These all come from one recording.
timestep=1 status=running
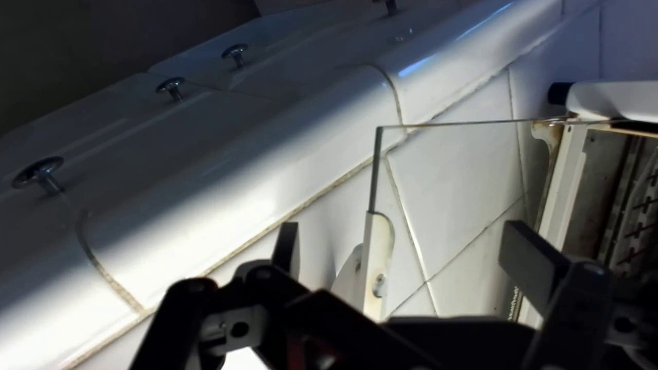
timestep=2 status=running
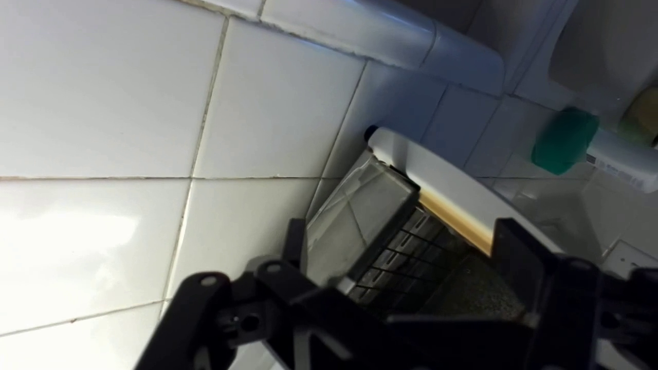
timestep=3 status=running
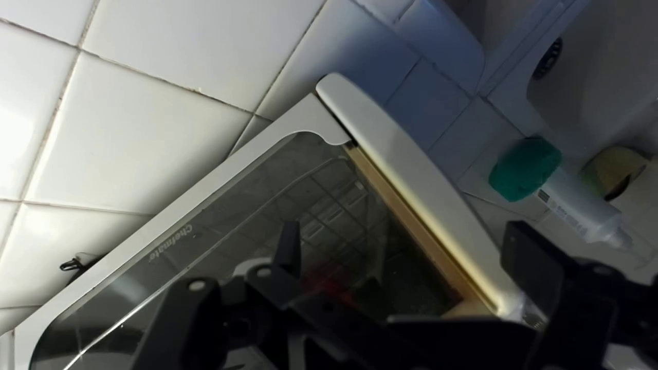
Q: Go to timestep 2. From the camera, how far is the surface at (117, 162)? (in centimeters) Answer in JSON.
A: {"value_cm": 21.1}
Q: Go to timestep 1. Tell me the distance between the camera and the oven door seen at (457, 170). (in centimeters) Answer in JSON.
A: {"value_cm": 24.5}
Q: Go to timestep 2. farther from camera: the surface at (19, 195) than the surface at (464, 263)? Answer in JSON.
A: {"value": false}
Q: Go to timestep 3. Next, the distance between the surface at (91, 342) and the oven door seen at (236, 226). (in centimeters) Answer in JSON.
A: {"value_cm": 13.5}
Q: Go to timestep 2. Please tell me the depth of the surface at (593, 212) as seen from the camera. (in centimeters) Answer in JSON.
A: {"value_cm": 87.1}
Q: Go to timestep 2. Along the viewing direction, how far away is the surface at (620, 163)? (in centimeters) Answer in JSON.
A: {"value_cm": 61.9}
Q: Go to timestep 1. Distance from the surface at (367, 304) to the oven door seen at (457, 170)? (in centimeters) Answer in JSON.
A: {"value_cm": 11.6}
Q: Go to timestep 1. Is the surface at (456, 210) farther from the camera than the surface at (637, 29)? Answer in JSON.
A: {"value": false}
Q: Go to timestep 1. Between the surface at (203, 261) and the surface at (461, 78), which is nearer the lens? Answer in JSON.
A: {"value": "surface at (203, 261)"}
